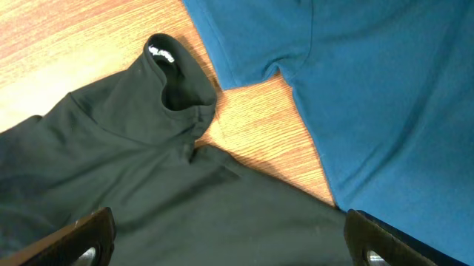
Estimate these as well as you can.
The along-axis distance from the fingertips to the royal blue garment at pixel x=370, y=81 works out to 8.5 in.
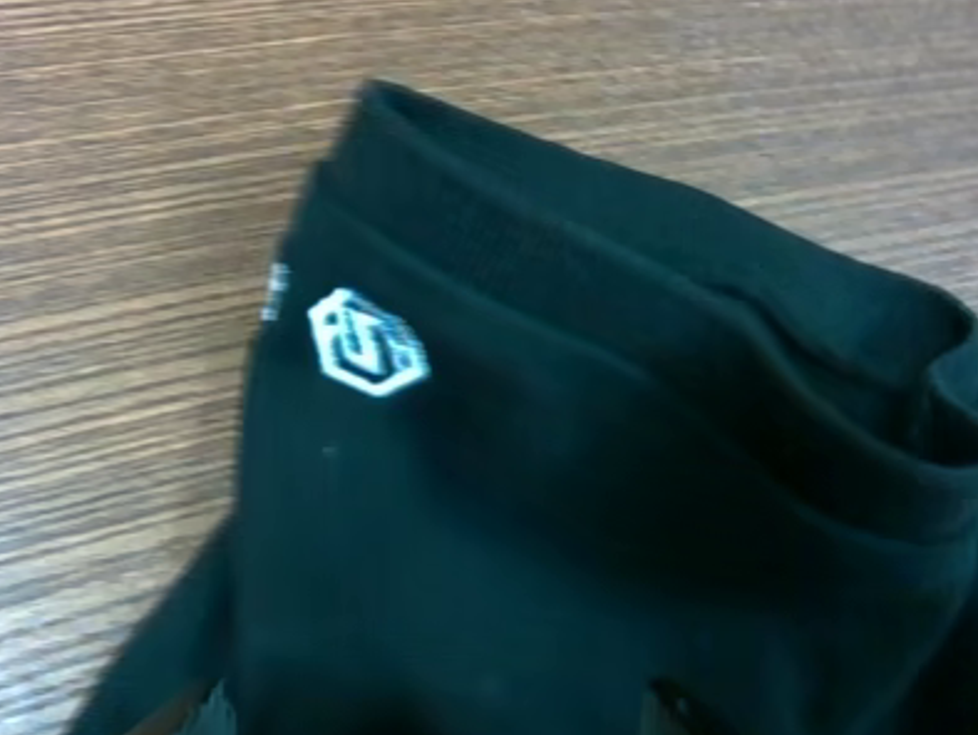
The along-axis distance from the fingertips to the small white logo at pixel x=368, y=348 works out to 2.4 in.
